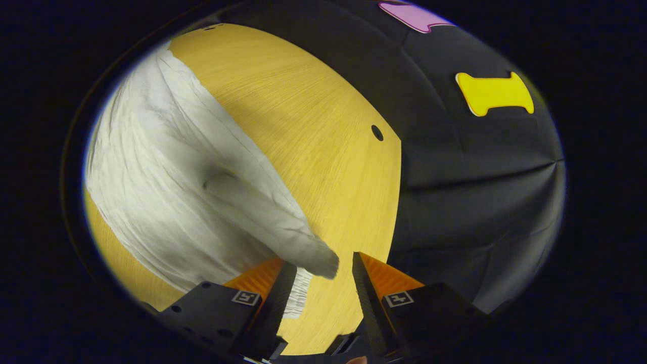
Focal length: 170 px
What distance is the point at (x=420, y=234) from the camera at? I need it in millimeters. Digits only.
535
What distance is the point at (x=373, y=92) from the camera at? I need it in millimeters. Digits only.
400
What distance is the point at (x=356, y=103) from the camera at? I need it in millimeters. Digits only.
408
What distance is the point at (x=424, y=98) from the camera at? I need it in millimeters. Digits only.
336
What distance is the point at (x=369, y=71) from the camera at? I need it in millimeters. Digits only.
331
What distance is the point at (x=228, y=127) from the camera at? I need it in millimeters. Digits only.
163
